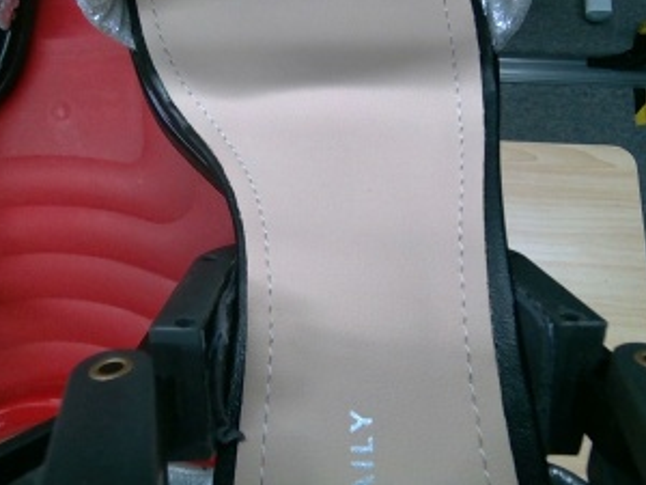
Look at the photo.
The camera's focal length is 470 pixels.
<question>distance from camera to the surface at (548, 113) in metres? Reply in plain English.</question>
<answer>About 1.24 m from the camera.</answer>
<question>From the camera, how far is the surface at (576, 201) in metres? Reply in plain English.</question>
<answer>Somewhere near 0.52 m.</answer>
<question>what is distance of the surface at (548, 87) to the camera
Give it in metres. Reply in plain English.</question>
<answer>Its depth is about 1.26 m.</answer>
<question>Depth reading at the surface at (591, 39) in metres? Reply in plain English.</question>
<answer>Estimated at 1.30 m.</answer>
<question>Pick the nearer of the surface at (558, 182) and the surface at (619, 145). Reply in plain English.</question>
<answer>Going with the surface at (558, 182).</answer>
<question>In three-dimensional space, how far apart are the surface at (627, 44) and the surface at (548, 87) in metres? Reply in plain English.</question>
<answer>About 0.26 m, straight-line.</answer>
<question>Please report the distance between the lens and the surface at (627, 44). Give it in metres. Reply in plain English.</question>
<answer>I'd estimate 1.29 m.</answer>
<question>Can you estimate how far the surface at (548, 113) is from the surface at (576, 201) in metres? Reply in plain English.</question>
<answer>Estimated: 0.84 m.</answer>
